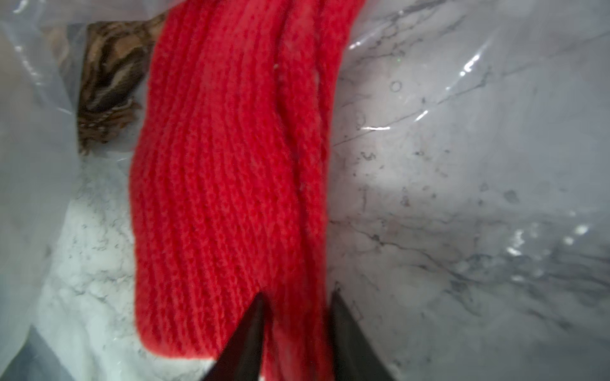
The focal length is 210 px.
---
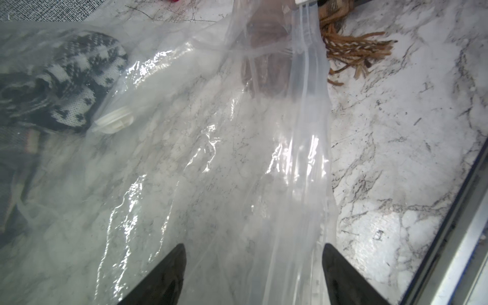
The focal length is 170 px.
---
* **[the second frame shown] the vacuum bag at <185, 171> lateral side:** left
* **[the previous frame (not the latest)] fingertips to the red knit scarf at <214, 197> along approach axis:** 3.5 centimeters
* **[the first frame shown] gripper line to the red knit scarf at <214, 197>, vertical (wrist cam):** up: 3.3 centimeters
